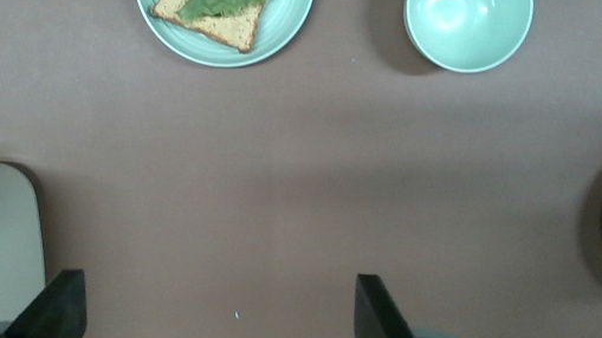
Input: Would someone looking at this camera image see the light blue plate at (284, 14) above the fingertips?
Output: Yes.
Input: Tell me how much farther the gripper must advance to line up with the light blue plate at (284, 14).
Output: 0.365 meters.
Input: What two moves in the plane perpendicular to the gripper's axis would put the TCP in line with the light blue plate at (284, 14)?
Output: 0.049 meters to the right, then 0.155 meters up.
